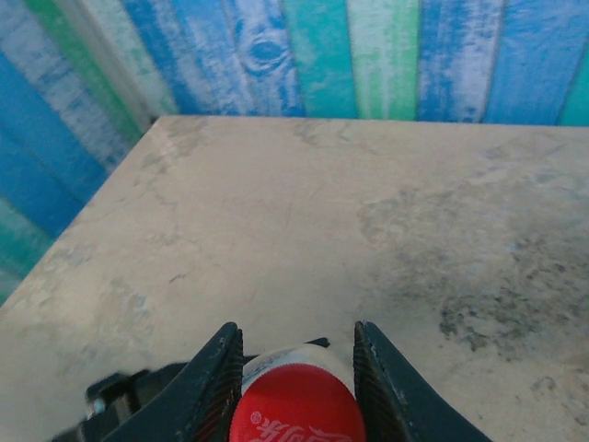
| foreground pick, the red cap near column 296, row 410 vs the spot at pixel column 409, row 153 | The red cap near column 296, row 410 |
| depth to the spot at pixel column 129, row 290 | 480 millimeters |
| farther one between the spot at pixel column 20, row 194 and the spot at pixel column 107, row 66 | The spot at pixel column 107, row 66 |
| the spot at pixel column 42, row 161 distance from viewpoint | 605 millimeters |
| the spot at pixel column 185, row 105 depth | 730 millimeters |
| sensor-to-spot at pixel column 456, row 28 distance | 454 millimeters |
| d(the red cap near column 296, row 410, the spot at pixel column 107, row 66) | 784 millimeters |
